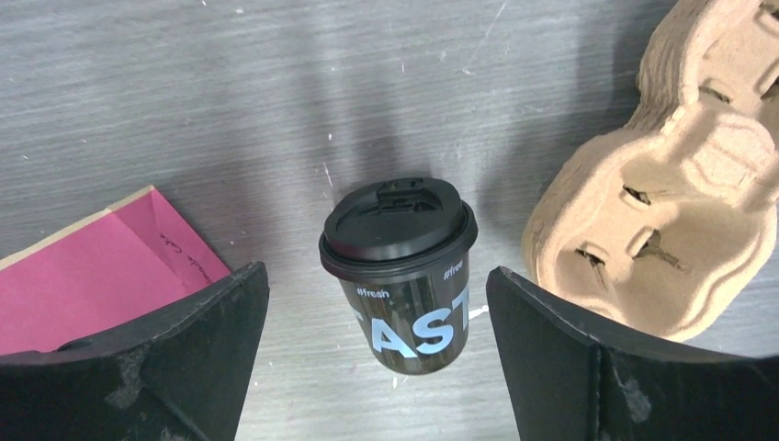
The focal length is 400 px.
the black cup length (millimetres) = 116
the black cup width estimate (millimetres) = 71
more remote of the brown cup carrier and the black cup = brown cup carrier
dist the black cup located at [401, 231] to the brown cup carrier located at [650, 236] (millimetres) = 160
